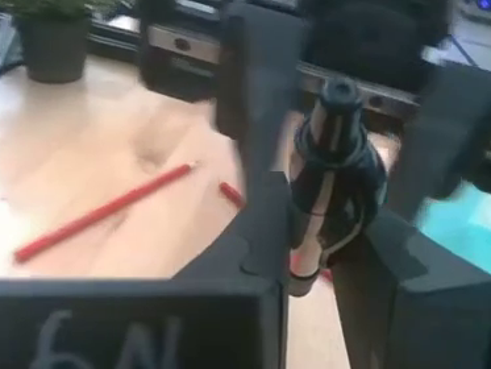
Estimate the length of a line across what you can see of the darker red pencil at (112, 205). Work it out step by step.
Real size ≈ 16.7 cm
Edge pixels: (14, 259), (190, 163)
Size in pixels = sqrt((190 - 14)^2 + (259 - 163)^2) = 200 px
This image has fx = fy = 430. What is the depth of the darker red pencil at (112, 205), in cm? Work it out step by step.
Distance = focal length * real size / size in pixels = 430 * 16.7 / 200 = 35.9 cm
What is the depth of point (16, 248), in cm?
29.0
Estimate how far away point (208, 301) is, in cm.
3.4
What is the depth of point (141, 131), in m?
0.451
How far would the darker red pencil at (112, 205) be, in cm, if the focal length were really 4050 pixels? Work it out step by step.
Distance = focal length * real size / size in pixels = 4050 * 16.7 / 200 = 338.2 cm
